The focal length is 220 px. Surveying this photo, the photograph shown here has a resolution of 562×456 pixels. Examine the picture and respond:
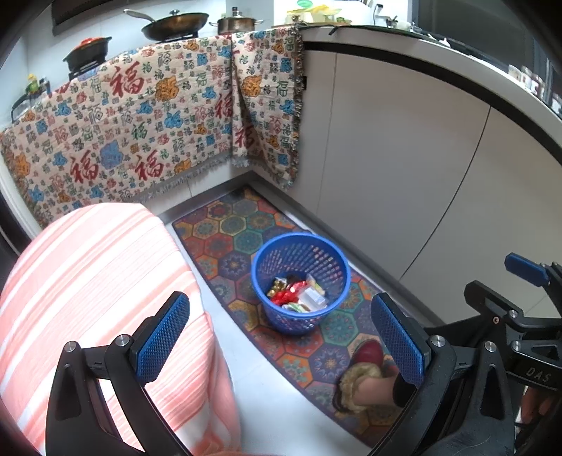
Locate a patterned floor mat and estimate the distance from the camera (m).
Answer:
[224, 224], 0.987 m

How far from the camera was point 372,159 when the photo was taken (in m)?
0.543

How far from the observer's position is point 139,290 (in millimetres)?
254

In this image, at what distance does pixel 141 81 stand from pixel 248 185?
2.651 ft

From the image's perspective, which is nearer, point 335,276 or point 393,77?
point 393,77

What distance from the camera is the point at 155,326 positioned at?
0.072 metres

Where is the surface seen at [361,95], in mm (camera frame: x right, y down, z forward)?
(215, -360, 460)

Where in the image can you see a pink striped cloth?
(87, 280)

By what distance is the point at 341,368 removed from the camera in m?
0.565

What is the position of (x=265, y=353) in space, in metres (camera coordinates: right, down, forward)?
(-0.045, 0.385, 0.608)

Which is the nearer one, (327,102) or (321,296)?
(327,102)

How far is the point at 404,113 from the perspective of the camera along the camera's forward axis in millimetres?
398

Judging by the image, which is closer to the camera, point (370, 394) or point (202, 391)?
point (202, 391)

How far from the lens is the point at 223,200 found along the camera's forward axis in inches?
43.61

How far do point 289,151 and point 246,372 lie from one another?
77.1 cm

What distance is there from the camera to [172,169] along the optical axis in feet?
2.581

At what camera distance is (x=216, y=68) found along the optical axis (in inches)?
24.63

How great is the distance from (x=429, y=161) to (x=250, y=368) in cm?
76.5

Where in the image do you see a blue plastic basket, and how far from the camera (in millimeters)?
[318, 245], 621 millimeters

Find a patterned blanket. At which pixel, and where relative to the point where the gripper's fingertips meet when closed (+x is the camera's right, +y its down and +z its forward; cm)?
(140, 122), offset (-48.6, -41.7, 44.4)

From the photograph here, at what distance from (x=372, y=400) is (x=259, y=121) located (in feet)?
3.105
